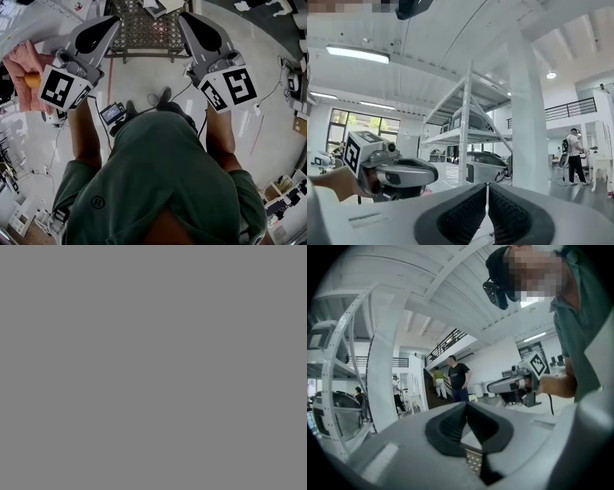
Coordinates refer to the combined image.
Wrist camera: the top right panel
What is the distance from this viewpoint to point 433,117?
1.894 metres

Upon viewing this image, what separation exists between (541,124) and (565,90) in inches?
234.59

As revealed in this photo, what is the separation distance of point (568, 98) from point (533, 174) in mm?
6058

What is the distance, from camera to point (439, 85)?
279.8 cm

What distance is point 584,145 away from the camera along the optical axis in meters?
2.864

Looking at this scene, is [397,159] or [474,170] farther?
[474,170]

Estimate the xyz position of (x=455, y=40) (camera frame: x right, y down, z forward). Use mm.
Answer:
(-133, -1221, 1512)

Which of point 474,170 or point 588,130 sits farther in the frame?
point 588,130

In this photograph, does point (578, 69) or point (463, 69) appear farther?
point (578, 69)

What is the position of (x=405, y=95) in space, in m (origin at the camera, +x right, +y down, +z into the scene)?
(-1.717, -0.818, 3.429)

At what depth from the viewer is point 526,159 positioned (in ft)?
2.323

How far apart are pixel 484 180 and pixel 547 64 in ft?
19.685

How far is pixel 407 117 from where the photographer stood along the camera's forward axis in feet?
15.931

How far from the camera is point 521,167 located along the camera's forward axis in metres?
0.727

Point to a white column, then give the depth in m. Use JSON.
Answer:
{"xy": [530, 120], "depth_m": 0.731}

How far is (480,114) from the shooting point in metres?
0.934

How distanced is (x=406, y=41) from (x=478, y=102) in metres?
1.532

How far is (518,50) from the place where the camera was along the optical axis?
0.936m
